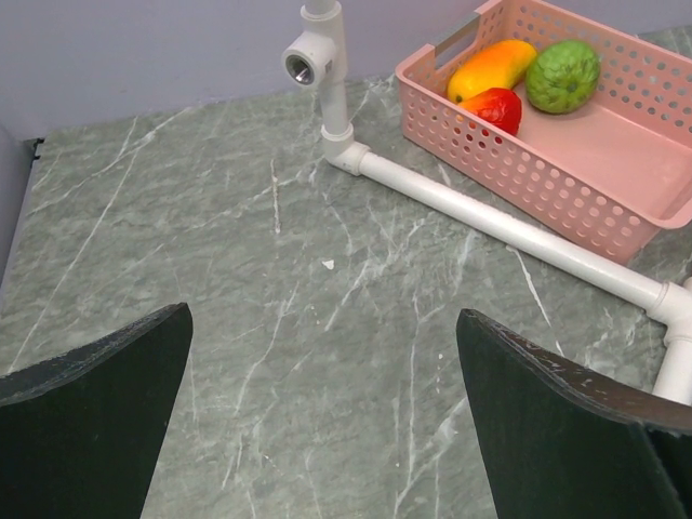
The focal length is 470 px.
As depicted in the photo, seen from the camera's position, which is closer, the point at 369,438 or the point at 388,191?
the point at 369,438

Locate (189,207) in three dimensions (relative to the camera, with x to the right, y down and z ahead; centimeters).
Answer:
(-16.9, -5.6, 50.3)

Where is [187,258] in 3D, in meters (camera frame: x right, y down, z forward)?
(-0.159, 0.000, 0.467)

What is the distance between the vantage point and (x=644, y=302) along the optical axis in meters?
0.39

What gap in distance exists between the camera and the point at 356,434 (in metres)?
0.37

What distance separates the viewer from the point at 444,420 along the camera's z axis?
0.37 m

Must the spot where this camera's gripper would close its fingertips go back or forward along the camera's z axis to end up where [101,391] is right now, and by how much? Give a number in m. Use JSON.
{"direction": "back", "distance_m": 0.054}

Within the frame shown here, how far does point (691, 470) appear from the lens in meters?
0.05

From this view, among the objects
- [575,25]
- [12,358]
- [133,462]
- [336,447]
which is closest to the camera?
[133,462]

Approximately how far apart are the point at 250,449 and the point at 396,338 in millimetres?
150

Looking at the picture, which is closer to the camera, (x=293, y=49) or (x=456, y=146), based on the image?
(x=293, y=49)

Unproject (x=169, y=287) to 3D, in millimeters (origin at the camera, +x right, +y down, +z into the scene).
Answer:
(-172, 27, 450)

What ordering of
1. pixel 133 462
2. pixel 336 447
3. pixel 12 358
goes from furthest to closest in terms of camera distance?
pixel 12 358
pixel 336 447
pixel 133 462

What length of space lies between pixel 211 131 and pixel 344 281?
26.9 centimetres

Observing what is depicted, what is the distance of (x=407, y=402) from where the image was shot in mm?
379

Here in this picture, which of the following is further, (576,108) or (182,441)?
(576,108)

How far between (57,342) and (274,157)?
0.29 m

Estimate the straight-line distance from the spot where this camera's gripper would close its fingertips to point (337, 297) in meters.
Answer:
0.28

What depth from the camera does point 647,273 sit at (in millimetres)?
429

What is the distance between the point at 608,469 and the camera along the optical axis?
66 millimetres

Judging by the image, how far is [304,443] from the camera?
1.200 feet

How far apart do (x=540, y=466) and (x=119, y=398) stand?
0.09m

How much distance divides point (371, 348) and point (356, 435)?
0.07 meters

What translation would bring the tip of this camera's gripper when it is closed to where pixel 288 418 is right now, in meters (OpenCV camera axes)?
(-0.039, 0.111, 0.228)

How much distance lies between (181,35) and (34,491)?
0.55m

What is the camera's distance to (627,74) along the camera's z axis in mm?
502

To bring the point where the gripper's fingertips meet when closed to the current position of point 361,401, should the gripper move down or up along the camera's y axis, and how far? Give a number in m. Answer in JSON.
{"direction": "down", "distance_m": 0.098}
